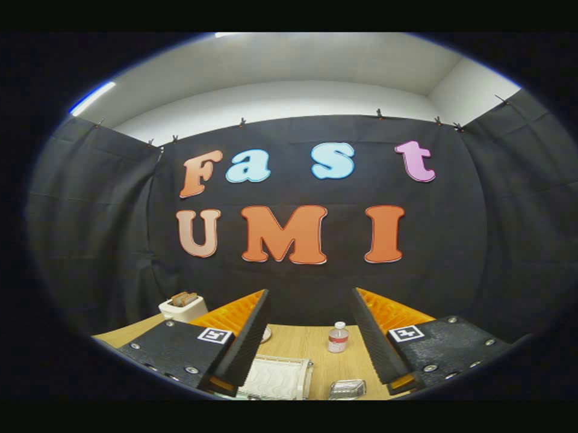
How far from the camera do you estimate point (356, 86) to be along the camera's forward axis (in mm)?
1207

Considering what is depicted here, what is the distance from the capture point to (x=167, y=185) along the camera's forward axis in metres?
0.976

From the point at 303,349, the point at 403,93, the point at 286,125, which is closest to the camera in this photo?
the point at 303,349

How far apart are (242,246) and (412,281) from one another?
72.5 cm

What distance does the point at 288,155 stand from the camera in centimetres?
84.0

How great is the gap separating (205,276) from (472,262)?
4.148 ft

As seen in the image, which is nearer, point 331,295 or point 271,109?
point 331,295

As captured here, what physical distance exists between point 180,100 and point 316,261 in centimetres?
199.9

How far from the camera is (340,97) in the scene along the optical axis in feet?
3.920

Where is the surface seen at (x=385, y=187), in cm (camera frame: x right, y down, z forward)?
(39.2, -14.2, 73.1)

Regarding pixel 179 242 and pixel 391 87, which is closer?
pixel 179 242

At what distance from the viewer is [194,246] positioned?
34.65 inches

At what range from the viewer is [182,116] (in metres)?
1.305

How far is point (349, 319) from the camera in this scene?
0.662m

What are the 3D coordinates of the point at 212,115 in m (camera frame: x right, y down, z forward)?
(-0.613, -0.907, 1.263)

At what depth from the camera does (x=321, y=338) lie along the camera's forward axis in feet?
2.056

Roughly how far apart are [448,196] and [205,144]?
49.37 inches
